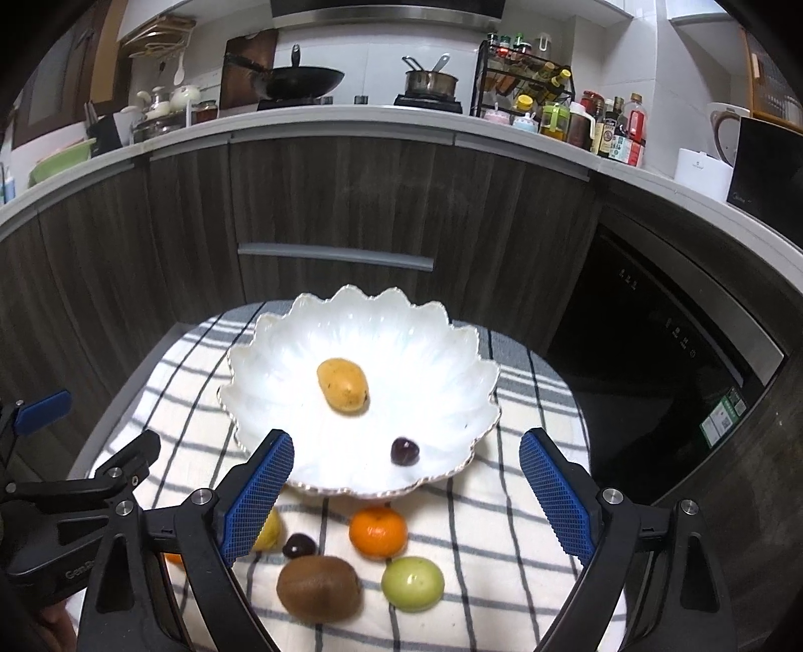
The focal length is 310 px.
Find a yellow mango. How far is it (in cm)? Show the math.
Location: (343, 385)
Endpoints: (322, 393), (366, 379)
Size in the image = √((366 - 322)² + (393 - 379)²) = 46 px
Actual size ≈ 4.9 cm
Distance from the camera = focal length · actual size / size in the image = 310 · 4.9 / 46 = 33.0 cm
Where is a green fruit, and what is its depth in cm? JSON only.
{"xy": [413, 583], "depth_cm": 17.1}
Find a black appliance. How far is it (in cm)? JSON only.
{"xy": [653, 376], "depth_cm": 42.5}
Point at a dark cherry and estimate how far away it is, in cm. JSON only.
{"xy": [404, 449], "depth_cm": 27.5}
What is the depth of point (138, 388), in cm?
83.0
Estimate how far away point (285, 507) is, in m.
0.241
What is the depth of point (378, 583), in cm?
19.8
